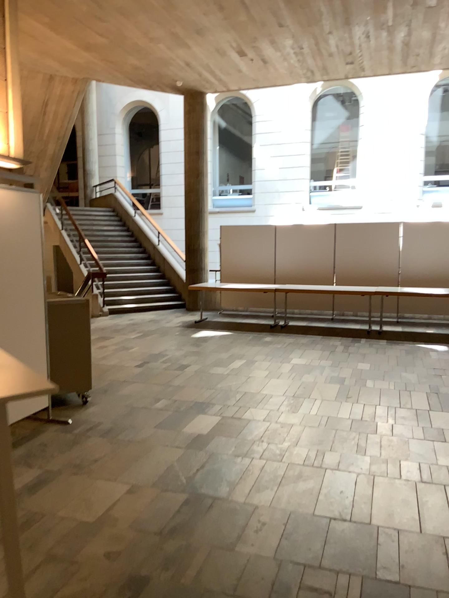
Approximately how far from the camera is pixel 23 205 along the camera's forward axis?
12.6ft

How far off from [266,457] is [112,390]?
197cm

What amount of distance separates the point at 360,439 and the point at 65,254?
288cm

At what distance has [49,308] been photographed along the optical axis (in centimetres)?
425

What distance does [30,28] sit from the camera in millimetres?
4105

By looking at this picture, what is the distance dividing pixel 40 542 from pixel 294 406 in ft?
8.39

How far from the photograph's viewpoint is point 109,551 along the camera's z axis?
2.44 metres

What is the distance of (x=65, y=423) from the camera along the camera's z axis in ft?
13.6

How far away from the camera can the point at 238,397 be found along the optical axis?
4.77 m

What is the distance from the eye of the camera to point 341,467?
11.0 feet

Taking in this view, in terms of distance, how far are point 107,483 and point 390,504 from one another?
172 centimetres

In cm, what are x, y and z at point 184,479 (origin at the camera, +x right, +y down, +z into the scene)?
(-25, 120, 320)

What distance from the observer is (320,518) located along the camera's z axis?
8.96 feet

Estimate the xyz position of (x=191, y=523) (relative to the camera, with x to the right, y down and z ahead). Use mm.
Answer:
(-171, 1245, 2686)

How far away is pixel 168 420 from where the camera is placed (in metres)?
4.19

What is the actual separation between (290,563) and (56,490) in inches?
59.2

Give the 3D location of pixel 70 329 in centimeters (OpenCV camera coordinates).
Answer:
(-137, 33, 446)
